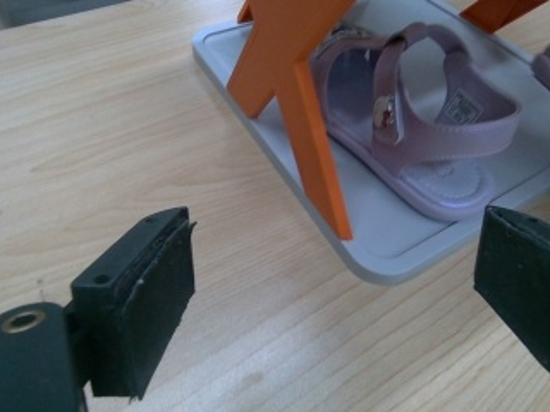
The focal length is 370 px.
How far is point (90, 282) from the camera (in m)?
0.06
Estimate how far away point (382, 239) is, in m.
0.20
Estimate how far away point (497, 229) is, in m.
0.09
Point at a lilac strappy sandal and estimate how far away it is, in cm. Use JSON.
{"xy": [418, 151], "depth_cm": 19.2}
